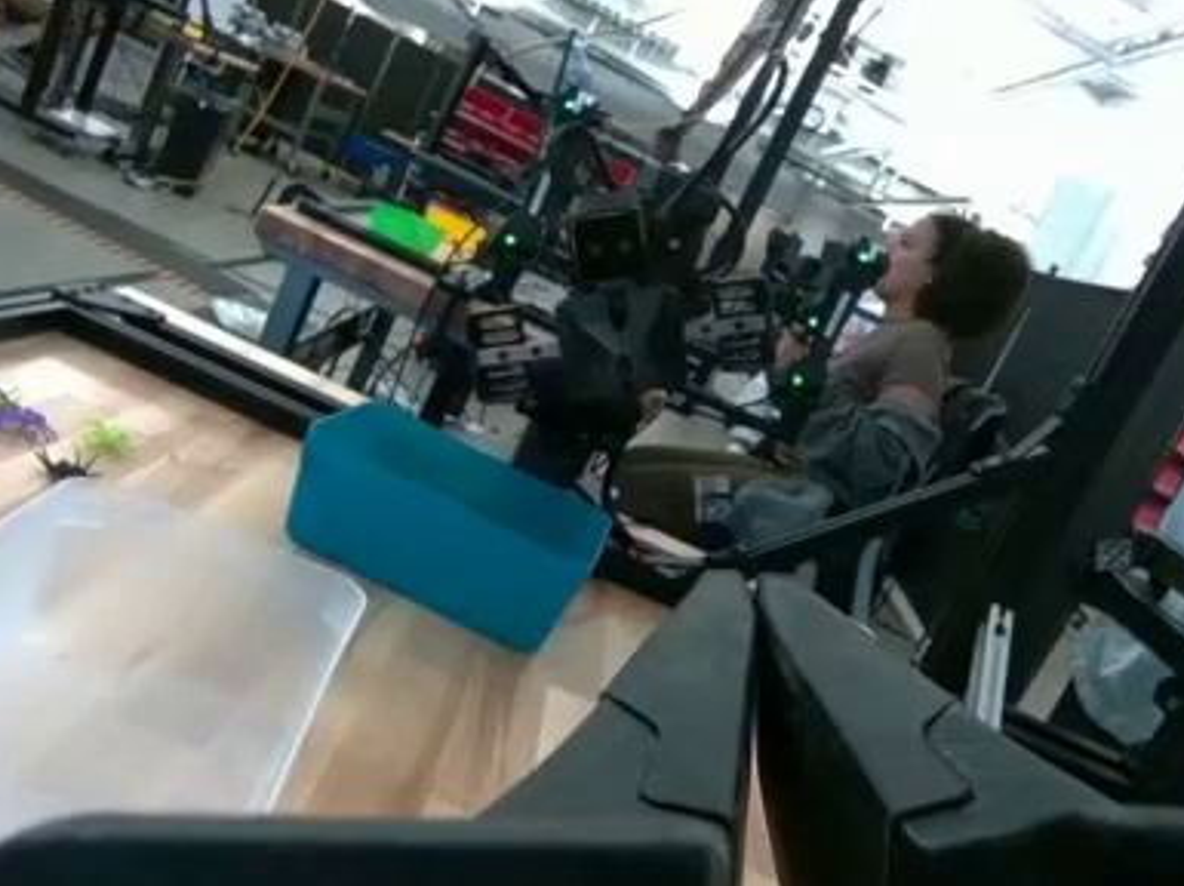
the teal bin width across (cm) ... 17.5
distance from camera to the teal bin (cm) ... 57.0
